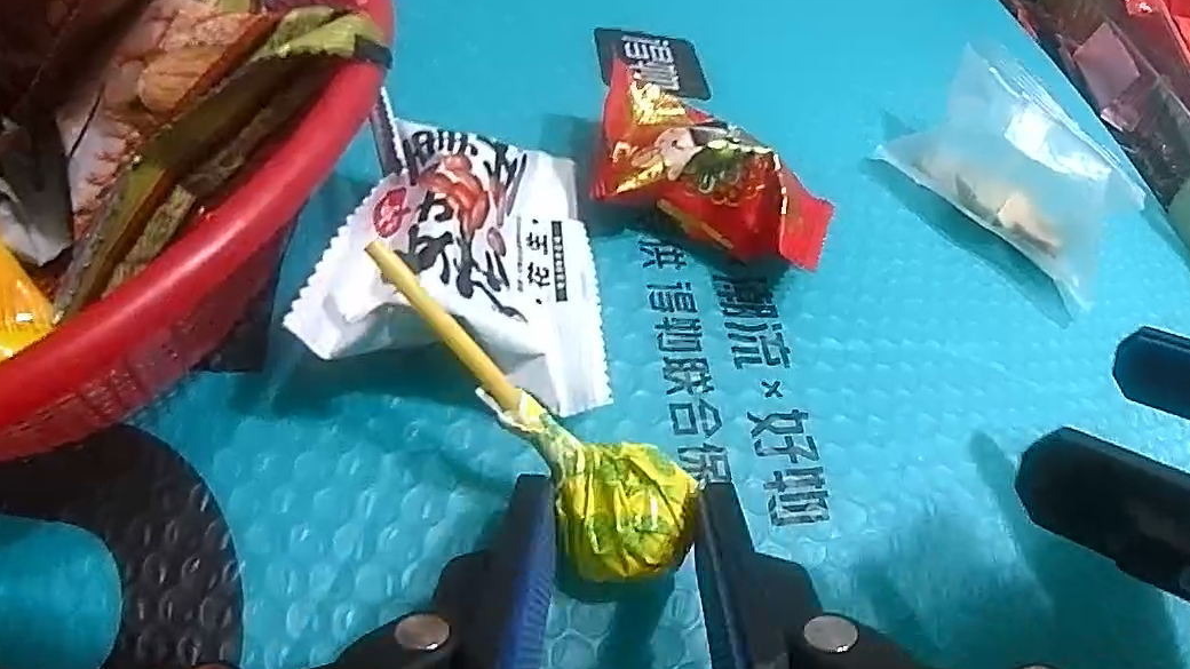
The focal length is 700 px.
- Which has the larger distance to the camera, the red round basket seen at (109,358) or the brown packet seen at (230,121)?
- the brown packet
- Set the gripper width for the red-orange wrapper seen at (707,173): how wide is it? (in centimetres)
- 3.0 centimetres
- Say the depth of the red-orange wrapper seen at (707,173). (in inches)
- 6.8 inches
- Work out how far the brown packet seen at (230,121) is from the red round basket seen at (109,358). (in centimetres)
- 5.4 centimetres
